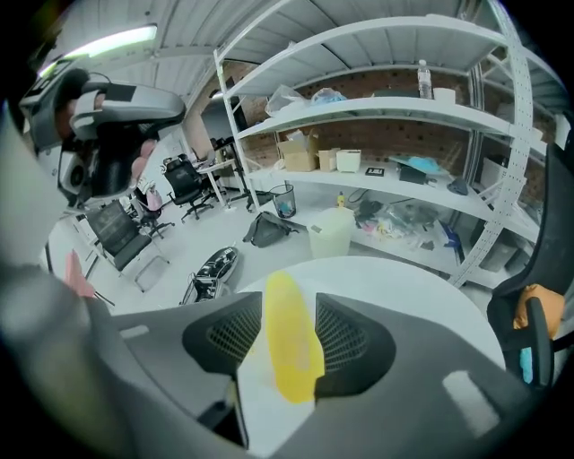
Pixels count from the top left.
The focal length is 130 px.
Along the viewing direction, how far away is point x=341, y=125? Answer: 40.2 in
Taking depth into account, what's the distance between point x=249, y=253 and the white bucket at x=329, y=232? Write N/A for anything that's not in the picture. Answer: 33.2 in
